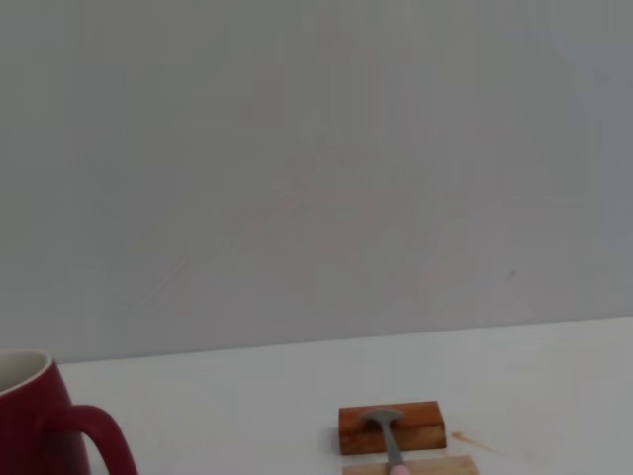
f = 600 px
further back: point (313, 284) or point (12, 414)	point (313, 284)
point (559, 154) distance to camera	50 cm
distance from camera to point (180, 23)	47 cm
